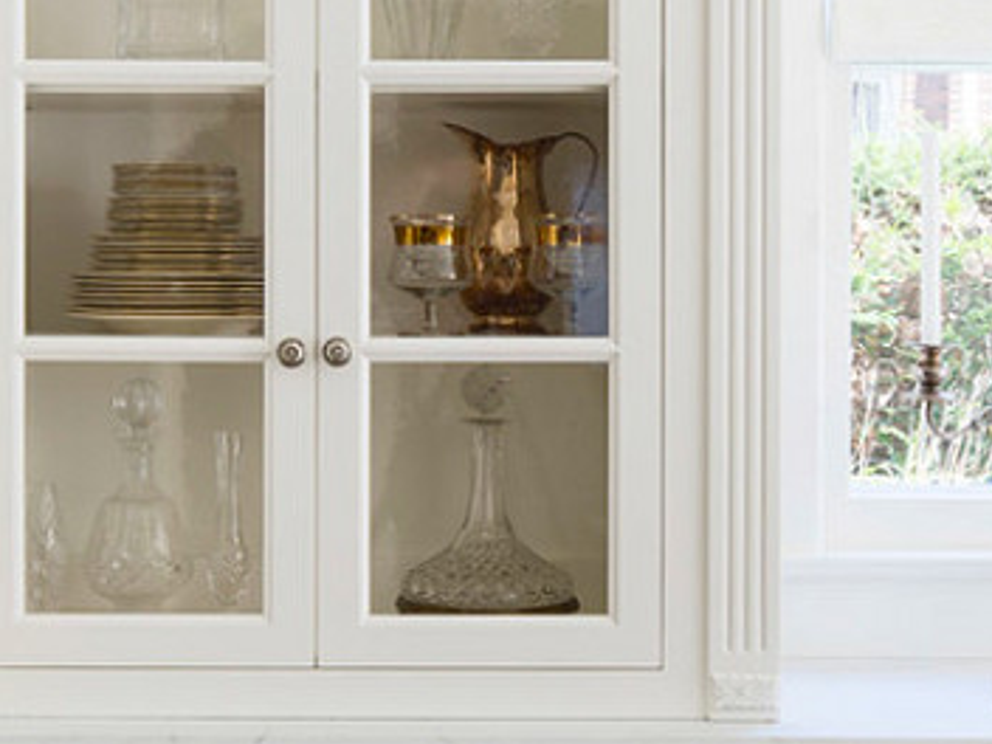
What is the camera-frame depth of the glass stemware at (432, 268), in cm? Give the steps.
Edges: (428, 216), (428, 334)
Real span parallel to the image plane ≈ 12.1 cm
Span in the image = 334 - 216 = 118 px
Focal length ≈ 2160 px
Depth = focal length · real span / span in the image = 2160 · 12.1 / 118 = 221.5 cm
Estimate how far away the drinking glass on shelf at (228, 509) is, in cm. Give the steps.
Edges: (232, 430), (231, 612)
Real span parallel to the image plane ≈ 18.7 cm
Span in the image = √((232 - 231)² + (612 - 430)²) = 182 px
Depth = focal length · real span / span in the image = 2160 · 18.7 / 182 = 221.9 cm
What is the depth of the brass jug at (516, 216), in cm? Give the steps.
Edges: (527, 138), (527, 333)
Real span parallel to the image plane ≈ 20.0 cm
Span in the image = 333 - 138 = 195 px
Depth = focal length · real span / span in the image = 2160 · 20.0 / 195 = 221.5 cm
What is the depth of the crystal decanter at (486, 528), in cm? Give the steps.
Edges: (488, 372), (488, 617)
Real span parallel to the image plane ≈ 25.1 cm
Span in the image = 617 - 372 = 245 px
Depth = focal length · real span / span in the image = 2160 · 25.1 / 245 = 221.3 cm
